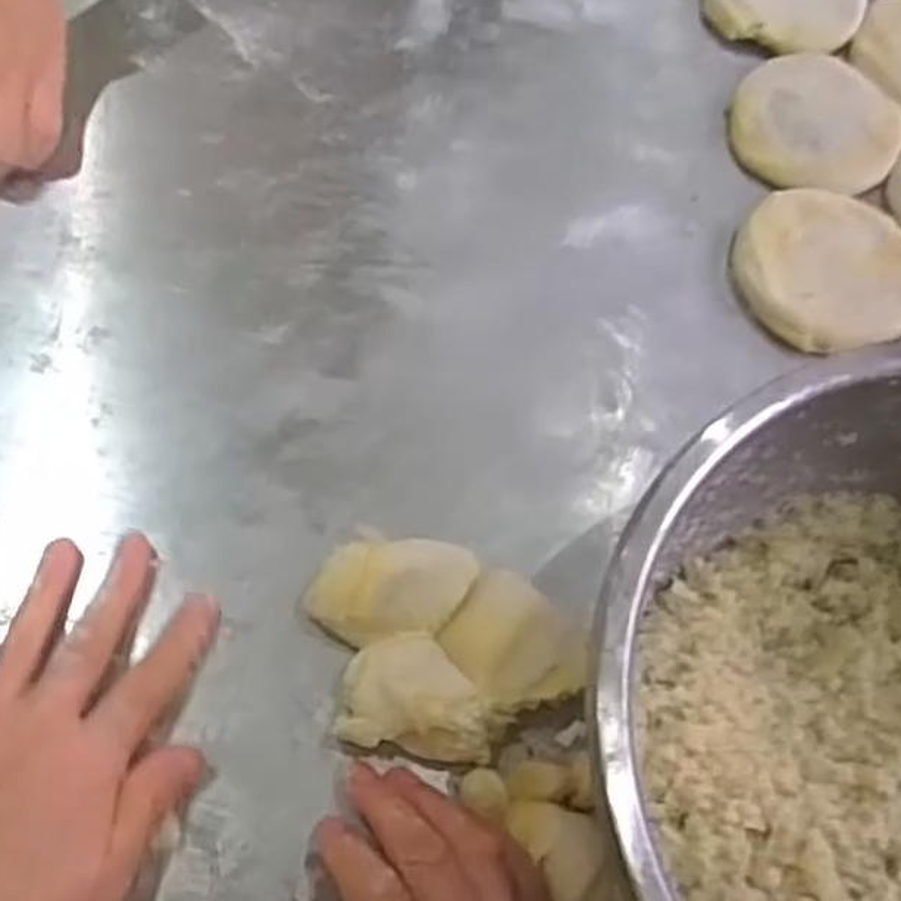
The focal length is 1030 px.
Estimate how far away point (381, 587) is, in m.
0.405
